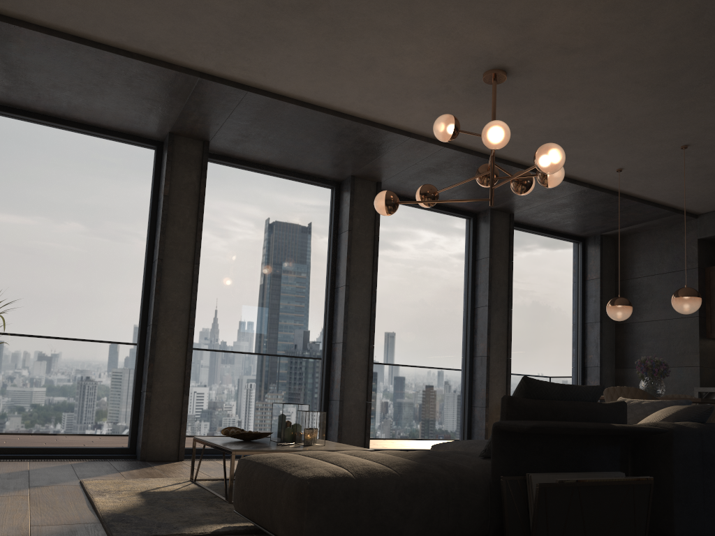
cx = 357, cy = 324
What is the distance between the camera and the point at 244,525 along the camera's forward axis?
2.92 m

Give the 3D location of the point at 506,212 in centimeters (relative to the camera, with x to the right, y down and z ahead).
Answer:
(185, -139, 764)

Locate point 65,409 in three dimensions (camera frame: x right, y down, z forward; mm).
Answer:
(-2560, 743, 5401)

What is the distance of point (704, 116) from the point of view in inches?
198

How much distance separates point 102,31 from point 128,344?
105 inches

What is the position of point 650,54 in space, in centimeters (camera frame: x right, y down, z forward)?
(199, -184, 419)

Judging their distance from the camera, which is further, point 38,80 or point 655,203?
point 655,203

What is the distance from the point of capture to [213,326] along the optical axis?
19.9 ft

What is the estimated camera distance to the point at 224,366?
6096 mm

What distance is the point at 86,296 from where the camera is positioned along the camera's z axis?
18.2 feet

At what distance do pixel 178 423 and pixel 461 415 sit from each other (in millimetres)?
3404

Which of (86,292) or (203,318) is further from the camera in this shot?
(203,318)

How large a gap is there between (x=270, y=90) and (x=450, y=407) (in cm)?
414

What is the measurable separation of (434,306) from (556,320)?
78.5 inches

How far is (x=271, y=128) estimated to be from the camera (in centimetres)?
555

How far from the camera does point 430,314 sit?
7.31m

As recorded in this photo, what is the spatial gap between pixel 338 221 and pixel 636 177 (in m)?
3.15

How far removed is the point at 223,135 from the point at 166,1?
1881 millimetres

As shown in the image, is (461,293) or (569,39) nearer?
(569,39)

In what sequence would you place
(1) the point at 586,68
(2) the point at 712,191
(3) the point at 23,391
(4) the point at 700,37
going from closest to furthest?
(4) the point at 700,37
(1) the point at 586,68
(3) the point at 23,391
(2) the point at 712,191

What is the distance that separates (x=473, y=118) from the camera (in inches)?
208

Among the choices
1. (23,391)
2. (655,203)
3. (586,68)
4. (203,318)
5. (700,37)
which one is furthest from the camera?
(655,203)

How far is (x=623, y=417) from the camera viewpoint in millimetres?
3060
